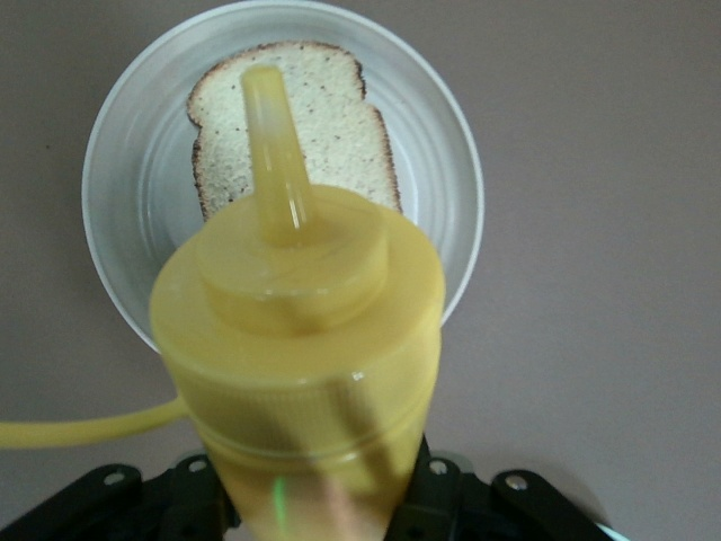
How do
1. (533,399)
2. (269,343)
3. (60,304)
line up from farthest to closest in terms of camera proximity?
1. (533,399)
2. (60,304)
3. (269,343)

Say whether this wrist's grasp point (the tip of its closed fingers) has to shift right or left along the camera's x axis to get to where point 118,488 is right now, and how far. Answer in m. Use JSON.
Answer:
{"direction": "left", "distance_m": 0.048}

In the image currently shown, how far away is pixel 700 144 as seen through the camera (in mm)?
274

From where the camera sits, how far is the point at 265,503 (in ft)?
0.321

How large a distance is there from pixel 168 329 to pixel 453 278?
0.592 ft

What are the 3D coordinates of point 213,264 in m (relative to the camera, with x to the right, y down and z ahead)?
(-0.029, -0.002, 0.085)

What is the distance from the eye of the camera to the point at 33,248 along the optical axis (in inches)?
9.05

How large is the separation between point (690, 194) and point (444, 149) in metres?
0.172

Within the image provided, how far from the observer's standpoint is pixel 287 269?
0.274 feet

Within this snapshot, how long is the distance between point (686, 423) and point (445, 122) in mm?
264

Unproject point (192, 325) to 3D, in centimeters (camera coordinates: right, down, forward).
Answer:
(-3.2, 1.0, 8.1)

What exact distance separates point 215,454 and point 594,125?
27.4 cm

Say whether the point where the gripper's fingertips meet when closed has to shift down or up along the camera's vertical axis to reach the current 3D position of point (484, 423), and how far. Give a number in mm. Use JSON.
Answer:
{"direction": "down", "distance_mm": 36}

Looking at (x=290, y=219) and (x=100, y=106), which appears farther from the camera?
(x=100, y=106)

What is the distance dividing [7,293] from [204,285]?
217 millimetres

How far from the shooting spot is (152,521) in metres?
0.103

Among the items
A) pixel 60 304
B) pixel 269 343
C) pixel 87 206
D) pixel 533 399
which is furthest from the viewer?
pixel 533 399

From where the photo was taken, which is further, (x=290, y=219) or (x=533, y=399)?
(x=533, y=399)

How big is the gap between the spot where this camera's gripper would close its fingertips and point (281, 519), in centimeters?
6.4

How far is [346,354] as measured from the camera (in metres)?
0.080

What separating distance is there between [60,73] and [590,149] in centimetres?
29.8

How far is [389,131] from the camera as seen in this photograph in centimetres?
23.8

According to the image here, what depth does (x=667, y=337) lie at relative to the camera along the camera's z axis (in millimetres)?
287

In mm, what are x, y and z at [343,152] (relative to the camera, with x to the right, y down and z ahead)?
(-11, -62, 228)

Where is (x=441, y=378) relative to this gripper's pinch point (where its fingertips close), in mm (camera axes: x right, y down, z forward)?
(59, 6, 105)

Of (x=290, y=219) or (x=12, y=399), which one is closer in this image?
(x=290, y=219)

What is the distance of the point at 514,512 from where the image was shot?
9.7cm
